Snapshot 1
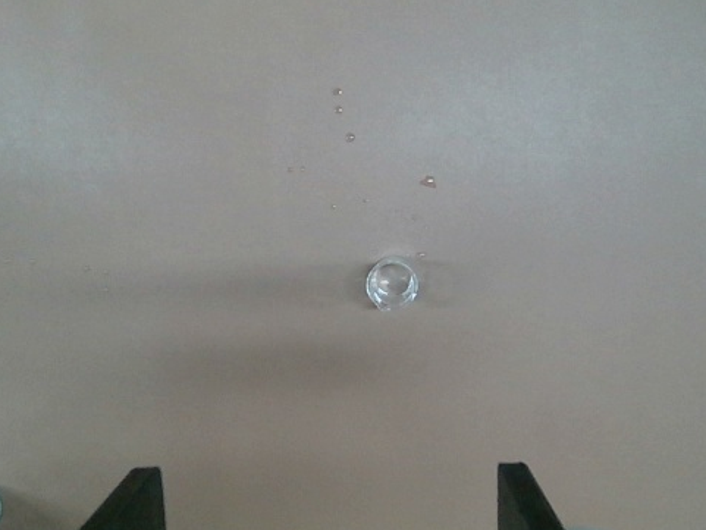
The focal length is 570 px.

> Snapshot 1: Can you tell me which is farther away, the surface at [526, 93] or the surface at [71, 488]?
surface at [71, 488]
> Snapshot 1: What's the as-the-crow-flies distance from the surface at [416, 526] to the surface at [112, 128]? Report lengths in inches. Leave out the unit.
22.3
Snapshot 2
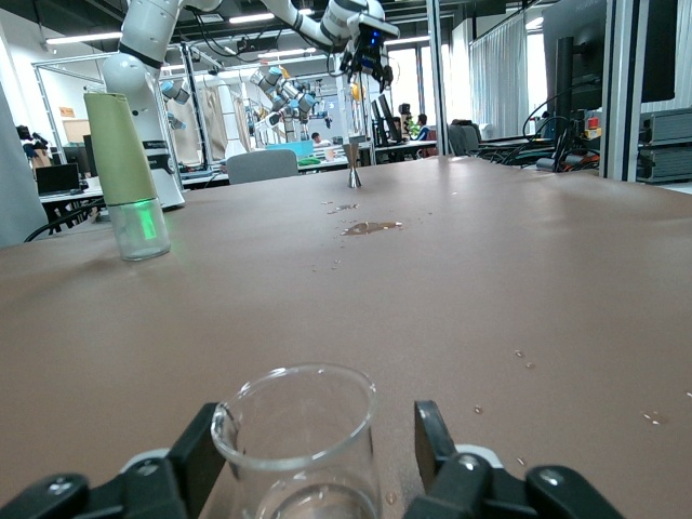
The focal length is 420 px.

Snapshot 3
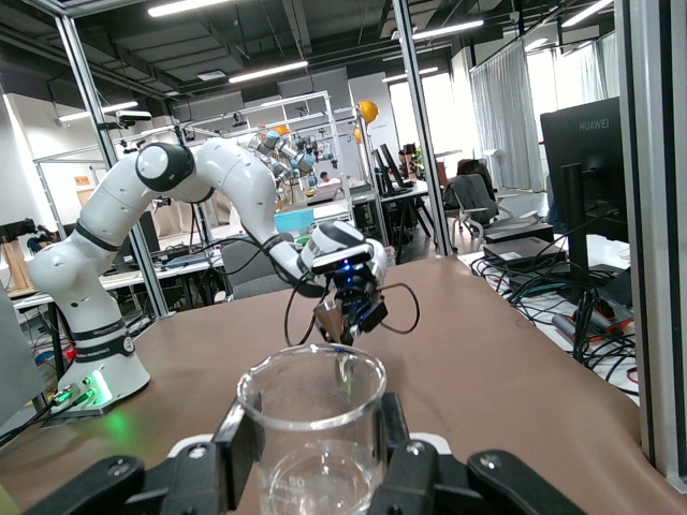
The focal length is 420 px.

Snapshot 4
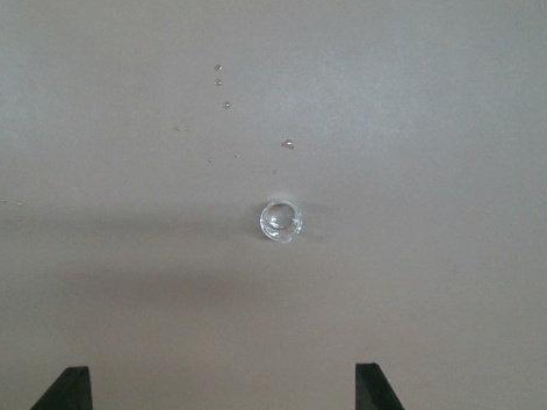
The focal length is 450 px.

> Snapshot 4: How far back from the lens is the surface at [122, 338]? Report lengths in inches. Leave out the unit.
24.6
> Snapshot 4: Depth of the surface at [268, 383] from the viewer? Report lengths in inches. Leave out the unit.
25.0
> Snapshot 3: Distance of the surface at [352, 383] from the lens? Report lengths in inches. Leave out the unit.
6.5
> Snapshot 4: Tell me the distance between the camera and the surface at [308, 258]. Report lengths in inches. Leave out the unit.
24.1
